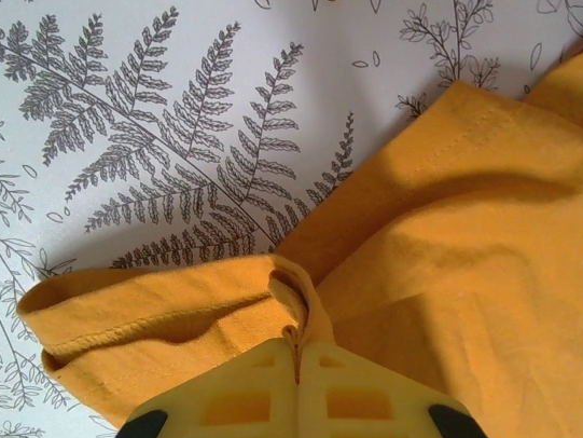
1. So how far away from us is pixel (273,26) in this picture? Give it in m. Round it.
0.12 m.
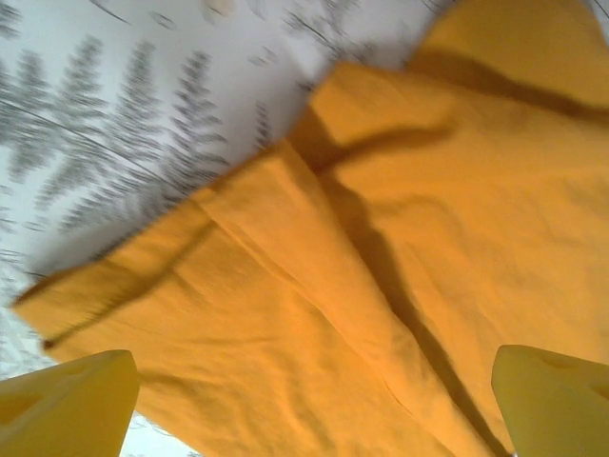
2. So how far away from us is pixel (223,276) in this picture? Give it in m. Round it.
0.15 m.
